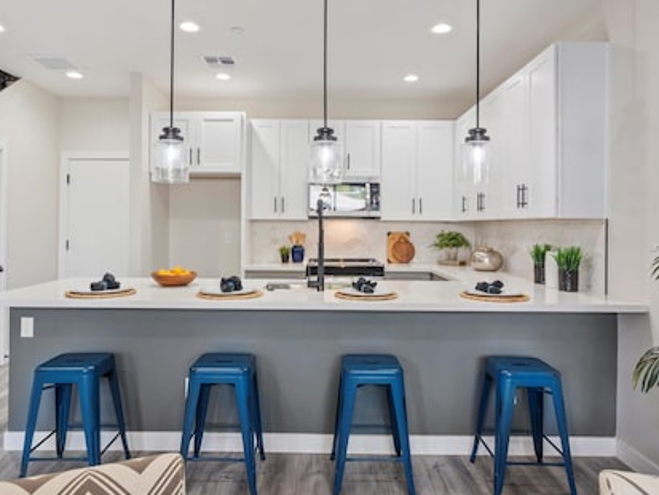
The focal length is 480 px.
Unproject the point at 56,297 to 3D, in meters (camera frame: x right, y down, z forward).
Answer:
(-1.52, 0.27, 2.67)

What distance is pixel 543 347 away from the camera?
9.69 ft

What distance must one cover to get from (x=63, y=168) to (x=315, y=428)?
13.7 feet

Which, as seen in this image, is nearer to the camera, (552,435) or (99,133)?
(552,435)

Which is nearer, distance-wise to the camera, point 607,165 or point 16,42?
point 607,165

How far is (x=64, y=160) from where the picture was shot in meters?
5.25

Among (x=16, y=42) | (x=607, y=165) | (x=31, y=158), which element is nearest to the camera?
(x=607, y=165)

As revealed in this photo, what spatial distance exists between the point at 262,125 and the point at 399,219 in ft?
5.77

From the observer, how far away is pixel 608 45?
2.85m

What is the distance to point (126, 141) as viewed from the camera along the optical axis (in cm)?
533

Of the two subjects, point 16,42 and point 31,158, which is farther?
point 31,158

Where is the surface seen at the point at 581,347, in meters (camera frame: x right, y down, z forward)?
(1.51, 0.59, 2.97)

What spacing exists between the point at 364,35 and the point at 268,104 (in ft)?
6.49

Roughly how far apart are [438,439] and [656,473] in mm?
1118

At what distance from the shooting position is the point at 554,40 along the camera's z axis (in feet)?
11.7

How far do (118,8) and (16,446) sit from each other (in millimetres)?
2830

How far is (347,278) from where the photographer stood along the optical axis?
15.4 feet

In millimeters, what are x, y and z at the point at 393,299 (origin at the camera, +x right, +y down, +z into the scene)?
(354, 282, 2707)

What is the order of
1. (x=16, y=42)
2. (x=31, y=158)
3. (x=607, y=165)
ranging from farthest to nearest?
(x=31, y=158), (x=16, y=42), (x=607, y=165)

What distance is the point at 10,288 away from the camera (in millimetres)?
4601

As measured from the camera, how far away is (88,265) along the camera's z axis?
535cm

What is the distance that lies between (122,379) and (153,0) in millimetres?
2371

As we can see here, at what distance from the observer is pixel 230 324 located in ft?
9.63
